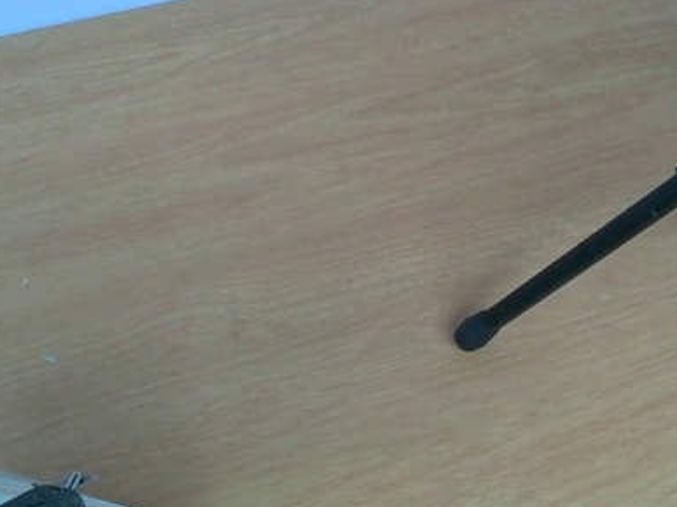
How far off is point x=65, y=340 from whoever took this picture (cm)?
42.3

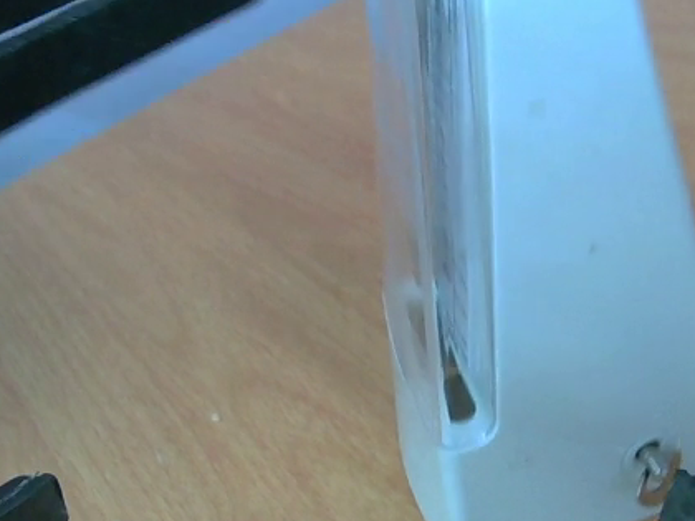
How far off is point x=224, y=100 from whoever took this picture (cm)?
57.3

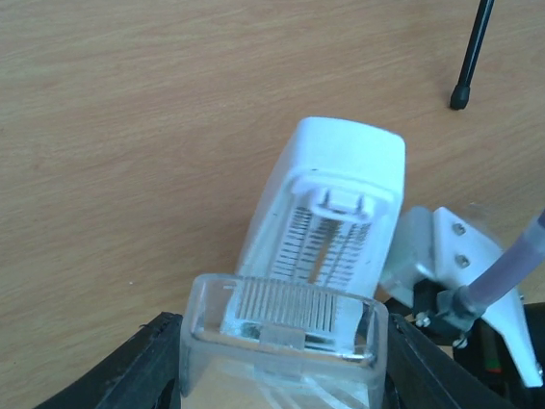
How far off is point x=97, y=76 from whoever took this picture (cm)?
39.6

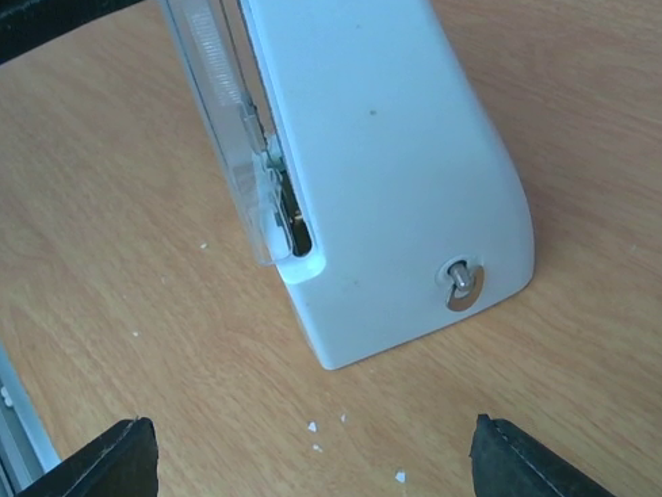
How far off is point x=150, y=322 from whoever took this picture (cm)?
28.5

